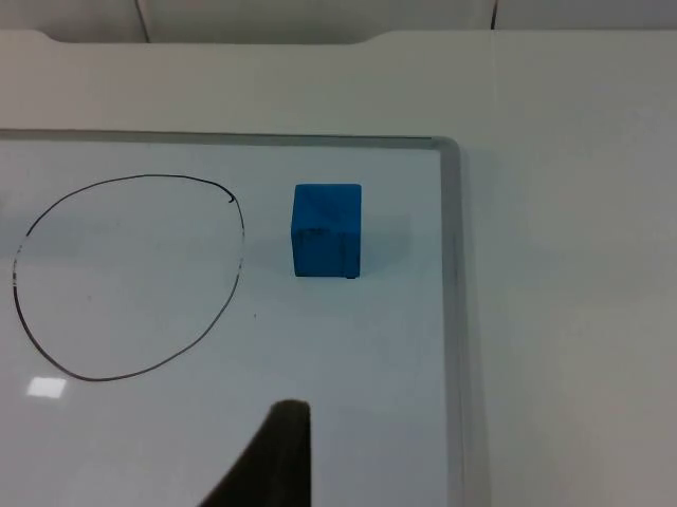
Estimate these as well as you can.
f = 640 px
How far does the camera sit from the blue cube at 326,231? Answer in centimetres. Approx. 44.7 centimetres.
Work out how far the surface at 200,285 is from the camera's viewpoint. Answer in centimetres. Approx. 48.6 centimetres.
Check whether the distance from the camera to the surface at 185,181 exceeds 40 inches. No.
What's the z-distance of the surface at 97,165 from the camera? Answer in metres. Approx. 0.582 metres.
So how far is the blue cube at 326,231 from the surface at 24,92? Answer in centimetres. Approx. 41.0 centimetres.
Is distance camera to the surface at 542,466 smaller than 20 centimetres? No.
